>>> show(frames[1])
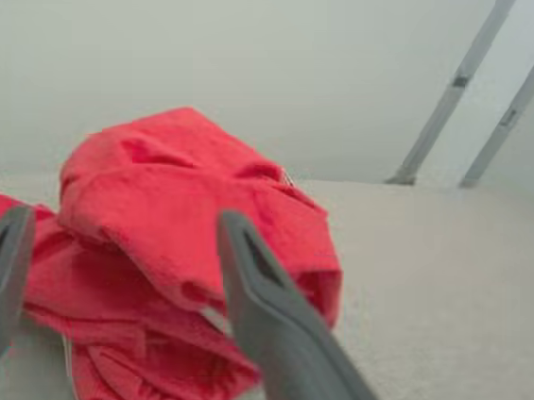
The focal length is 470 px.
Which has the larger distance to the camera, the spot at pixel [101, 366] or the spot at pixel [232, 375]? The spot at pixel [232, 375]
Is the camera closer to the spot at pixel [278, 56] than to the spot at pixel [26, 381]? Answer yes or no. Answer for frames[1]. No
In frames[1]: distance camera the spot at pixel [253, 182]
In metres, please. 0.210m
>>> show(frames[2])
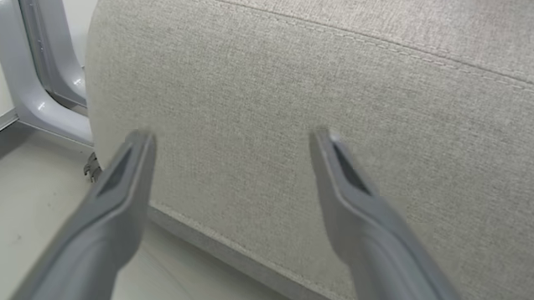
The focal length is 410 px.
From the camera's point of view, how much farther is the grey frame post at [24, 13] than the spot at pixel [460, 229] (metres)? 0.285m
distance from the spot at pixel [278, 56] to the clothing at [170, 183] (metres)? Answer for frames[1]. 0.773m
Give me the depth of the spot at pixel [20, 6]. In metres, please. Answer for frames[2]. 0.545m
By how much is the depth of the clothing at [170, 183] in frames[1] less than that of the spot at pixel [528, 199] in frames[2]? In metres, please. 0.050m
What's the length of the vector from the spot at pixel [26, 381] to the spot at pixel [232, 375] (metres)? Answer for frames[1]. 0.104m
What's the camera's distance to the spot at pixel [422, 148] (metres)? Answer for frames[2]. 0.253m
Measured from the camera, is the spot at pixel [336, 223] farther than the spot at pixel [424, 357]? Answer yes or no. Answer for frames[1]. Yes
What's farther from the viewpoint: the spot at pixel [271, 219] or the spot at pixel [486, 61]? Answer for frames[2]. The spot at pixel [271, 219]
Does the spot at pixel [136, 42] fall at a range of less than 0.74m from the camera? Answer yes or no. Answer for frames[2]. Yes
